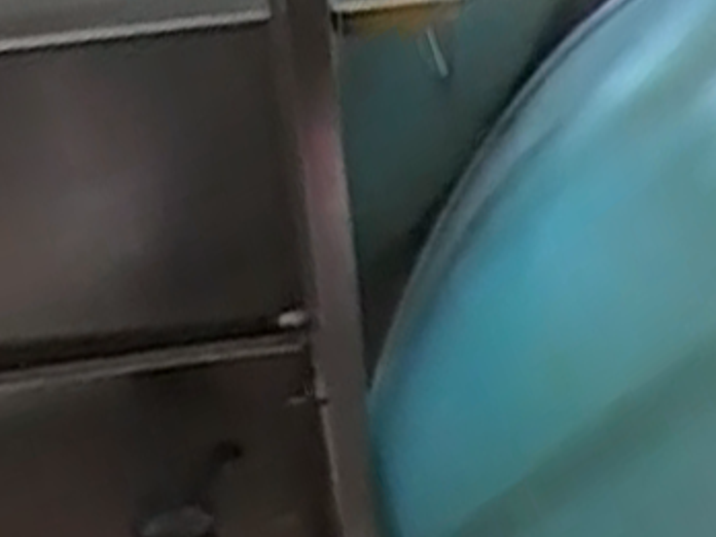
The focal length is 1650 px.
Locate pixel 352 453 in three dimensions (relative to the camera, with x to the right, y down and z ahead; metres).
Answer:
(-0.002, 0.074, 0.651)

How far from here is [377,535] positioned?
66.2 centimetres

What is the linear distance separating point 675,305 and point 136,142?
1.161 feet

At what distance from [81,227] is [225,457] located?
19.4cm

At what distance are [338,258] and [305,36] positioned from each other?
9.7 cm

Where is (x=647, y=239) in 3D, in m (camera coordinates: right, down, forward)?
(0.105, -0.010, 0.601)

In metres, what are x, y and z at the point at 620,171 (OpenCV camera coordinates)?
(0.100, -0.037, 0.633)

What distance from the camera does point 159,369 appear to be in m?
0.78

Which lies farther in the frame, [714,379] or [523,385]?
[523,385]

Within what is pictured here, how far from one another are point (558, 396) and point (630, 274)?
0.05m

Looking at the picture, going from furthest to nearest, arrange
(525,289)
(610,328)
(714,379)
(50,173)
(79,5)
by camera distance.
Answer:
1. (50,173)
2. (79,5)
3. (525,289)
4. (610,328)
5. (714,379)

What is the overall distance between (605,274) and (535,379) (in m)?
0.05

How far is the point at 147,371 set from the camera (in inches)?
30.82

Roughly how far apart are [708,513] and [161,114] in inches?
15.48

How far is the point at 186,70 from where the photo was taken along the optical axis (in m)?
0.76

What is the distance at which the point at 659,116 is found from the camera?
2.042 ft

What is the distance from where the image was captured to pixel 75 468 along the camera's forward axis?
80.6 cm

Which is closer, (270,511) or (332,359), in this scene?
(332,359)

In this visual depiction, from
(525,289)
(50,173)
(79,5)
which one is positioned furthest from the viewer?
(50,173)

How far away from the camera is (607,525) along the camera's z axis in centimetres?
55.5

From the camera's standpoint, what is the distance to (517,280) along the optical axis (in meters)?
0.68

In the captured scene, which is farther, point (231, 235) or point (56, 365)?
point (231, 235)

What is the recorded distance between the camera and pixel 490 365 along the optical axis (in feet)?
2.23
